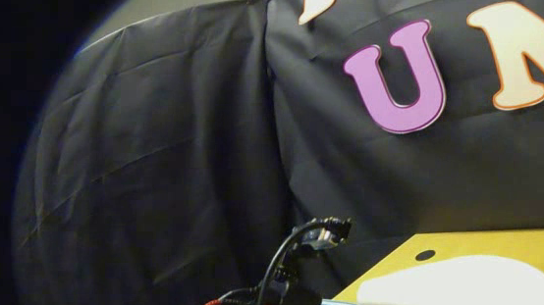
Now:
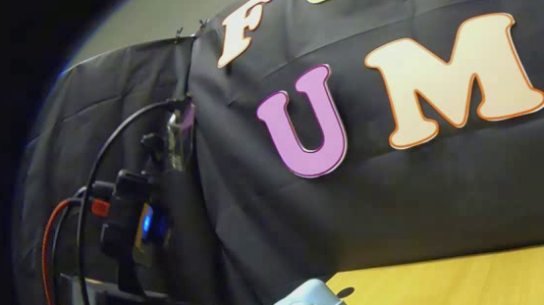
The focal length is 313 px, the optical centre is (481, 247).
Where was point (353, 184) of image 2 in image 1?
[447, 143]
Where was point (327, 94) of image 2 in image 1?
[426, 49]
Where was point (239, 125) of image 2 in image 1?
[322, 78]
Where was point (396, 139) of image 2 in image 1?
[500, 100]
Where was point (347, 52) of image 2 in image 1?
[445, 11]
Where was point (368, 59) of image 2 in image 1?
[471, 18]
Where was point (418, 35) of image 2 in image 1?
[524, 0]
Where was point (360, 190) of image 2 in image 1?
[455, 150]
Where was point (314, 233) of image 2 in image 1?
[397, 192]
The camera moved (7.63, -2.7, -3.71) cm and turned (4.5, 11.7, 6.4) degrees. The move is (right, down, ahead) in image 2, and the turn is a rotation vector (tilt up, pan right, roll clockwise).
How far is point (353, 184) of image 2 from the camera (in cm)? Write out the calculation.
In image 1: (447, 143)
Lens distortion: too large to triangulate
Depth by eye ≈ 74.2 cm
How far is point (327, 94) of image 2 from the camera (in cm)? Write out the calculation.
In image 1: (426, 49)
Lens distortion: too large to triangulate
Depth by eye ≈ 62.4 cm
